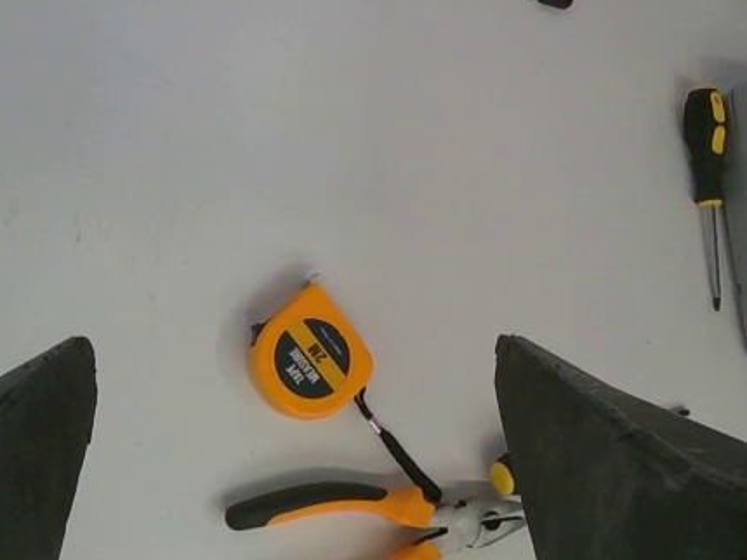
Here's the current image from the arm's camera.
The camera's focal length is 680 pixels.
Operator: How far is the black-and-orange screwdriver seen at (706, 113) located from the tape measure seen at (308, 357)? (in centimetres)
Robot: They're about 33.6 centimetres apart.
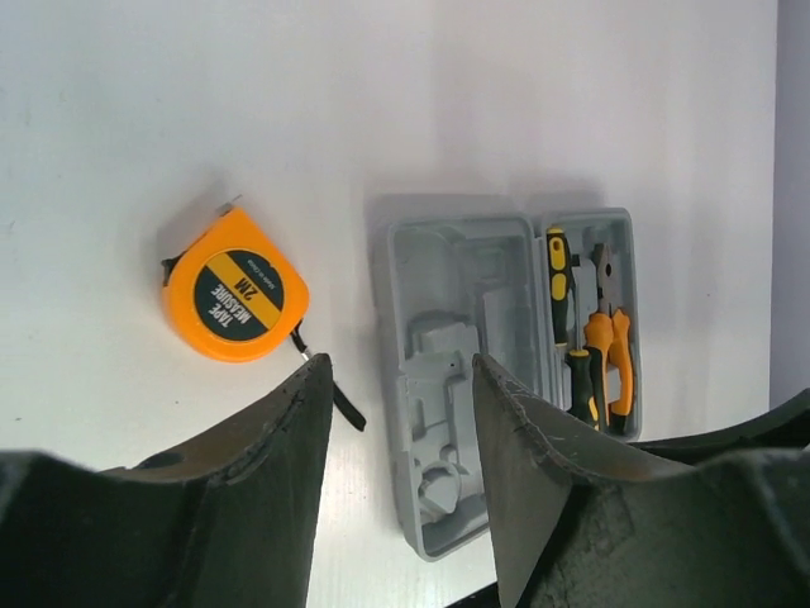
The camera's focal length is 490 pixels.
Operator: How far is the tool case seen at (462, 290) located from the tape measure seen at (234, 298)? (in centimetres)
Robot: They're about 15.2 centimetres apart.
